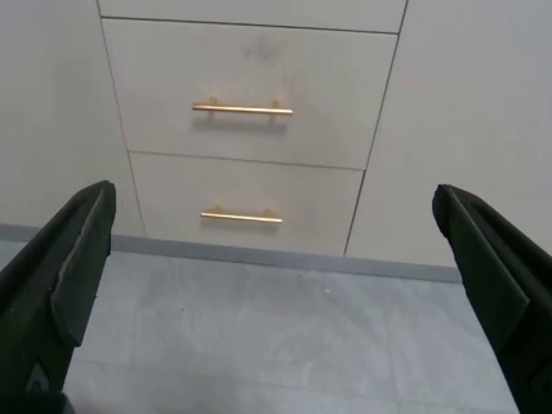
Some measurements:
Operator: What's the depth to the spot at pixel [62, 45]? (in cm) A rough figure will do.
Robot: ~60 cm
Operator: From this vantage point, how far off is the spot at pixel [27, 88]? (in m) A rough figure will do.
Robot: ~0.66 m
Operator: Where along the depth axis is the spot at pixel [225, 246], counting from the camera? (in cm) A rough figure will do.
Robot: ~92 cm
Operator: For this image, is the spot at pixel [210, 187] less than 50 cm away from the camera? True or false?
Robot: false
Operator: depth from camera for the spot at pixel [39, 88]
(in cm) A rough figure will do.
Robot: ~66 cm
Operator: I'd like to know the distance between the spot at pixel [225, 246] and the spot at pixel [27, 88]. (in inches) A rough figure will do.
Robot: ~19 in
